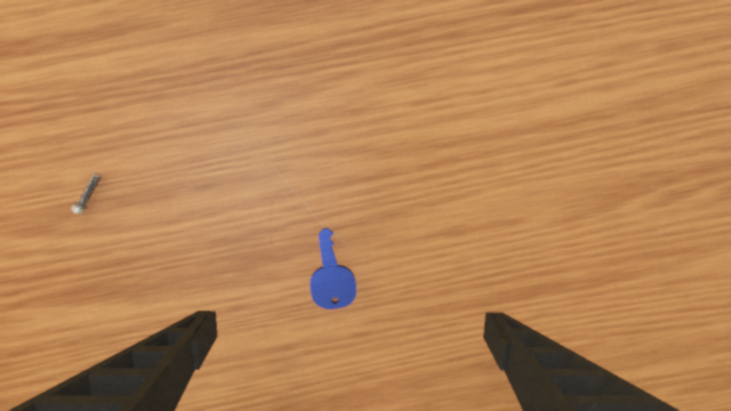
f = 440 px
Centering the claw on point (184, 130) means moving it 3.2 inches to the left and 2.9 inches up.
Looking through the camera, the bolt located at (86, 194) is about 8.6 inches away.
The gap from the gripper tips to the key located at (331, 277) is around 2.4 inches.
Measured from the fingertips in the gripper frame, point (486, 3) lies 2.5 inches to the right, 5.2 inches up and 2.4 inches forward.
Distance from the claw tips to point (154, 87) is estimated at 5.7 inches.
